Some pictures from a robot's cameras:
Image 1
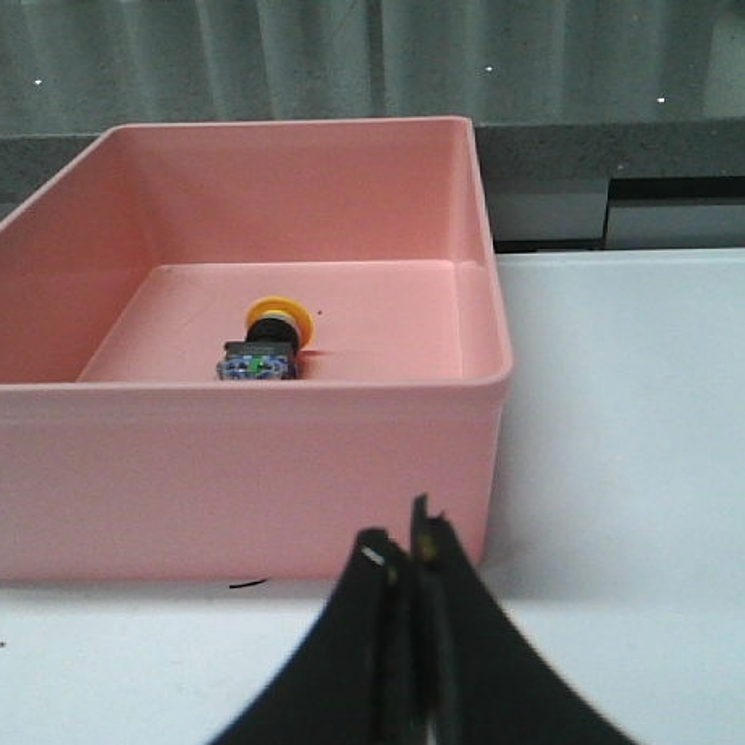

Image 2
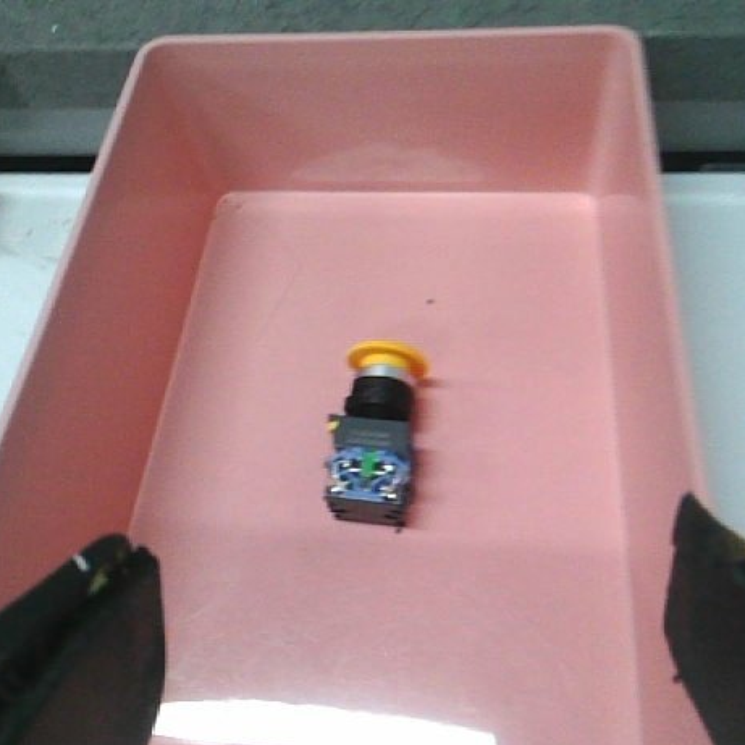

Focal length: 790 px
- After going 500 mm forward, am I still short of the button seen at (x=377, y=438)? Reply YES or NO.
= NO
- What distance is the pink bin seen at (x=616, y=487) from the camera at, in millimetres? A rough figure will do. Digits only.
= 353
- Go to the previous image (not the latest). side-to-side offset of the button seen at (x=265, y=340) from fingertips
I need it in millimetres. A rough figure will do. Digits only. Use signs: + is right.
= -74
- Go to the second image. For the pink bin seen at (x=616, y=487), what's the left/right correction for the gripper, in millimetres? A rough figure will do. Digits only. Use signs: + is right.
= 95
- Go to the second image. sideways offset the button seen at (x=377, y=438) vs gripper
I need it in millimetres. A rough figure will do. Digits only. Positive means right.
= -11
